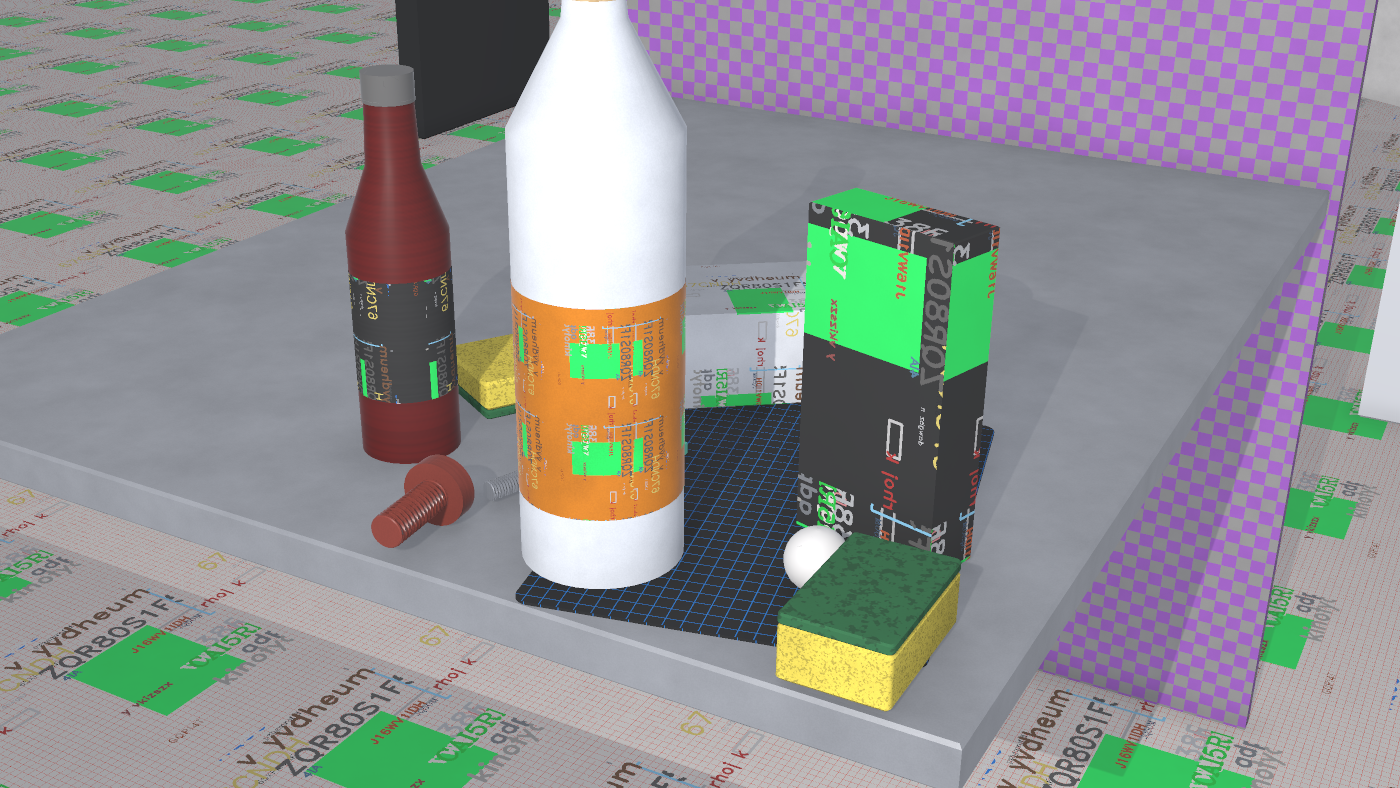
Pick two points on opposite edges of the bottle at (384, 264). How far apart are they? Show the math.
Actual size ≈ 5.8 cm
Endpoints: (348, 267), (450, 261)
Apparent size = √((450 - 348)² + (267 - 261)²) = 102 px
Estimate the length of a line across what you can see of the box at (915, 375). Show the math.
Actual size ≈ 9.8 cm
Endpoints: (803, 365), (985, 382)
Apparent size = √((985 - 803)² + (382 - 365)²) = 183 px
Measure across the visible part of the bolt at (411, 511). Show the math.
Actual size ≈ 6.3 cm
Endpoints: (377, 539), (464, 469)
Apparent size = √((464 - 377)² + (539 - 469)²) = 112 px
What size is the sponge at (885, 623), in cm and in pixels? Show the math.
Actual size ≈ 7.7 cm
Endpoints: (794, 595), (941, 641)
Apparent size = √((941 - 794)² + (641 - 595)²) = 154 px
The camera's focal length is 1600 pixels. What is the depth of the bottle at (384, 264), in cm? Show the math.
Distance = focal length × actual size / apparent size = 1600 × 5.8 / 102 = 91.0 cm
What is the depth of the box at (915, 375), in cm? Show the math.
Distance = focal length × actual size / apparent size = 1600 × 9.8 / 183 = 85.7 cm
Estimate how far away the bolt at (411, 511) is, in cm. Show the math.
Distance = focal length × actual size / apparent size = 1600 × 6.3 / 112 = 90.0 cm
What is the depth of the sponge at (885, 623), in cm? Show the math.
Distance = focal length × actual size / apparent size = 1600 × 7.7 / 154 = 80.0 cm
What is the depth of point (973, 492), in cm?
84.4
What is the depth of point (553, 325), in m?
0.776
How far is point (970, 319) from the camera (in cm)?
79.2
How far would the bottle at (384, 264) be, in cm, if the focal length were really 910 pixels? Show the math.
Distance = focal length × actual size / apparent size = 910 × 5.8 / 102 = 51.7 cm
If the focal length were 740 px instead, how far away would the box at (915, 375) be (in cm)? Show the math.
Distance = focal length × actual size / apparent size = 740 × 9.8 / 183 = 39.6 cm
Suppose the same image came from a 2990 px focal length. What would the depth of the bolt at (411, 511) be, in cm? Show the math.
Distance = focal length × actual size / apparent size = 2990 × 6.3 / 112 = 168.2 cm
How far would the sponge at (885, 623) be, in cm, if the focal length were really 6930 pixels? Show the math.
Distance = focal length × actual size / apparent size = 6930 × 7.7 / 154 = 346.5 cm
